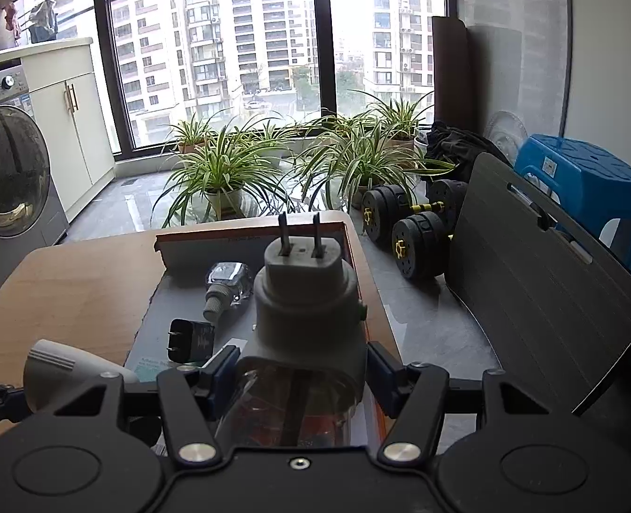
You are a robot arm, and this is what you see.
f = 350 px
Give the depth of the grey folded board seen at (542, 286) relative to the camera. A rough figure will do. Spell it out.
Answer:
five hundred fifty-four millimetres
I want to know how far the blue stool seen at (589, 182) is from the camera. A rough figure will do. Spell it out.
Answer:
four hundred seventy-four millimetres
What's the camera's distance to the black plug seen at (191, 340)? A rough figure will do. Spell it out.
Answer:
two hundred seventy-seven millimetres
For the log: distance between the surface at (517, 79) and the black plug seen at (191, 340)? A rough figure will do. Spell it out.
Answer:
one thousand four hundred seventy-four millimetres
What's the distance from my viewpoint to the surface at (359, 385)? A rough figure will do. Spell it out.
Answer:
one hundred fourteen millimetres
